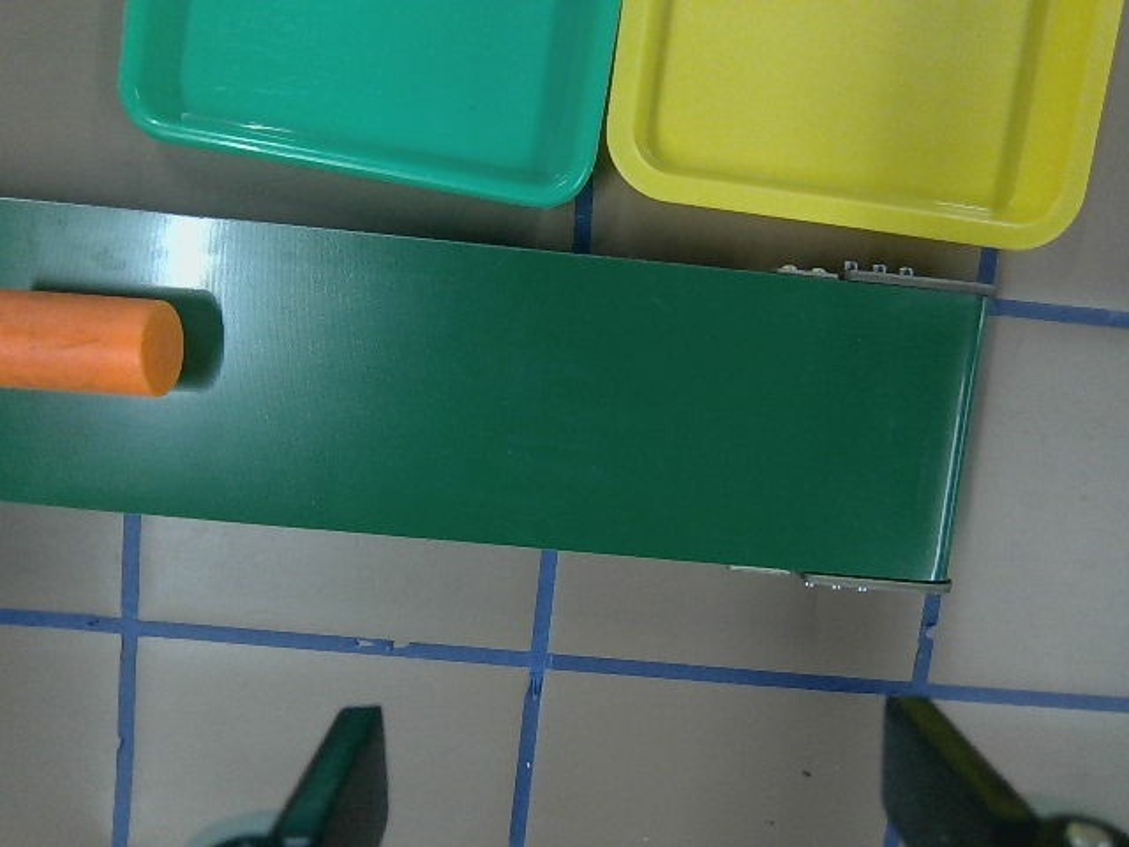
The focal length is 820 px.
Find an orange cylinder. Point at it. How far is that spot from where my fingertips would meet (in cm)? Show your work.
Where the fingertips would meet: pixel (628, 719), depth: about 16.0 cm
Orange cylinder: pixel (64, 343), depth: about 37.3 cm
Ahead = object depth - fingertip depth = 37.3 - 16.0 = 21.3 cm
Right of the fingertips: about -24.1 cm
Down from the fingertips: about -9.4 cm
Distance = sqrt(ahead^2 + right^2 + down^2) = sqrt(21.3^2 + (-24.1)^2 + (-9.4)^2) = 33.5 cm
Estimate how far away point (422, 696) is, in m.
0.51
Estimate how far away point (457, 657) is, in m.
0.50
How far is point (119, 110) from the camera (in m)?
0.45
